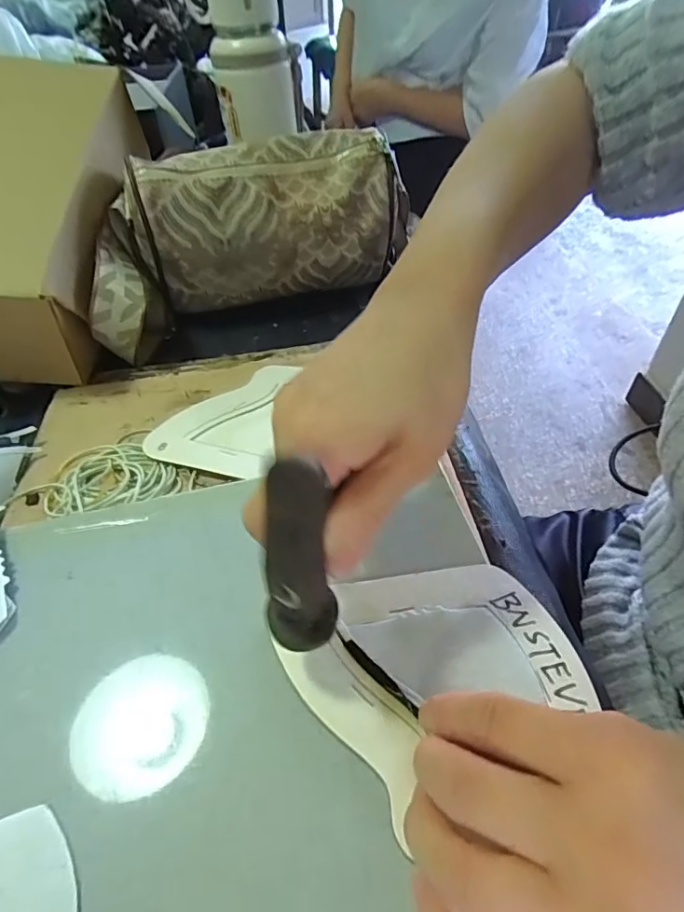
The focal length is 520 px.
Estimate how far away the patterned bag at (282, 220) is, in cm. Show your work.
Opposite edges: (135, 240), (408, 200)
Real span ≈ 24.9 cm
Apparent span = √((408 − 135)² + (240 − 200)²) = 276 px
Distance = focal length × real span ÷ apparent span = 520 × 24.9 ÷ 276 = 46.9 cm
